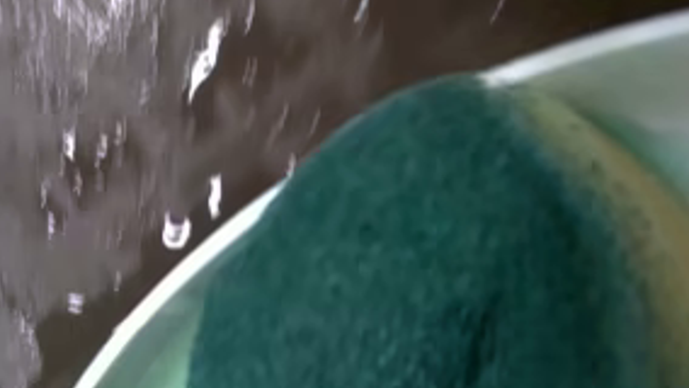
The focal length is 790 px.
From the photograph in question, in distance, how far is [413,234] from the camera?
0.081 meters

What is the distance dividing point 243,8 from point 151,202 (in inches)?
1.02

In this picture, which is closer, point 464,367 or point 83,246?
point 464,367

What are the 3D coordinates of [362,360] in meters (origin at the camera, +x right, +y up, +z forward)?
(0.002, -0.017, 0.078)

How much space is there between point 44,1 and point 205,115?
23mm

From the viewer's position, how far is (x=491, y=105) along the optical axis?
8.4 cm

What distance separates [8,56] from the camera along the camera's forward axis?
0.094 m

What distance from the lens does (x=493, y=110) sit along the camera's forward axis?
8.4 cm

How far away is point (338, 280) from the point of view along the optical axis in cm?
8.1

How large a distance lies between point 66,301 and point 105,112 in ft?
0.084

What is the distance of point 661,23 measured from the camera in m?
0.088

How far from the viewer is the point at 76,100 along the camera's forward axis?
0.312 feet

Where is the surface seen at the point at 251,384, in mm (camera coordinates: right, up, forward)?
(-10, -20, 80)

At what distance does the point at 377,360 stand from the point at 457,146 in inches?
0.92

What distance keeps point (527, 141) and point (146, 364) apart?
55 millimetres

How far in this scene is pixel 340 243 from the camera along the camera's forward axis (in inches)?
3.22

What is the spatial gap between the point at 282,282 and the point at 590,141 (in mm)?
36

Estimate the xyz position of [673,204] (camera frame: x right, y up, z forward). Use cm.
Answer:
(3.5, -0.1, 8.8)

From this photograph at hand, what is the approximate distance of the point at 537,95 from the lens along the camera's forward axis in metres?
0.087

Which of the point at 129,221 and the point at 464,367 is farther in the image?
the point at 129,221
